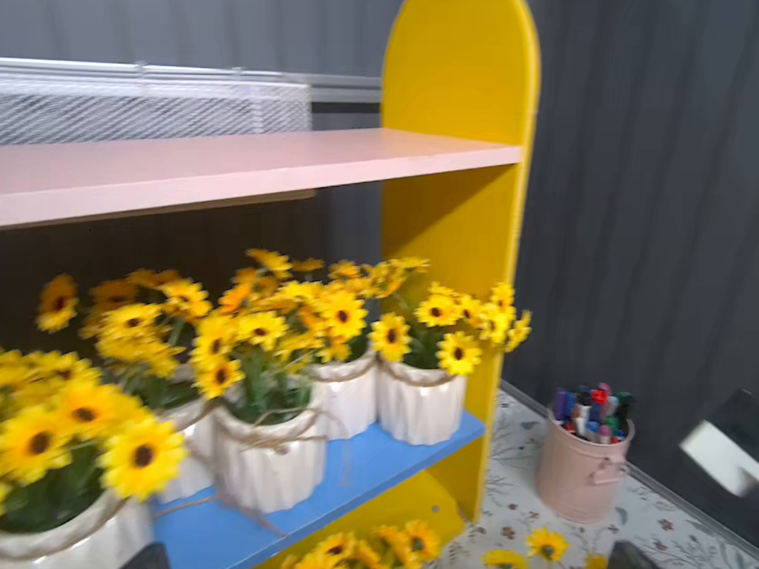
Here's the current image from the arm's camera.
<question>Measure the width of the floor pot located at 419,394 from the image. Answer in inches. Tell me briefly.</question>
<answer>Around 3.3 in across.</answer>
<question>Please tell me the depth of the floor pot located at 419,394 as seen from the camera. Answer in inches. Tell me briefly.</question>
<answer>Around 16.5 in.</answer>
